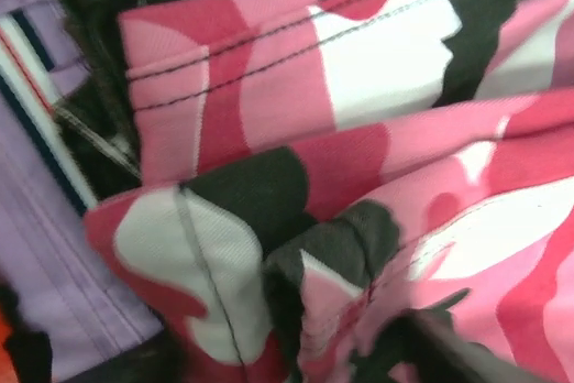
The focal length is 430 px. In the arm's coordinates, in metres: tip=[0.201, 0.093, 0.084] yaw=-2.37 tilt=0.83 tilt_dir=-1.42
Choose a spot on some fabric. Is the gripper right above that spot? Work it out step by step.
Fabric: at (24, 189)
Where the gripper would land: (301, 306)
Gap right in the image ≈ -0.076 m
Gap up in the image ≈ 0.041 m
Image right, in the arm's axes = (cos(yaw), sin(yaw)) = (cos(-2.37), sin(-2.37)) = (-0.717, -0.697)
Image up, in the arm's axes = (-sin(yaw), cos(yaw)) = (0.697, -0.717)
Move = gap right × image right + gap up × image up = -0.076 × (-0.717, -0.697) + 0.041 × (0.697, -0.717) = (0.083, 0.024) m
Target = tip + move = (0.201, 0.093) + (0.083, 0.024) = (0.284, 0.117) m
Distance to move = √(0.083² + 0.024²) = 0.086 m
Lined up (within 0.02 m)? 0.086 ≥ 0.02, so no
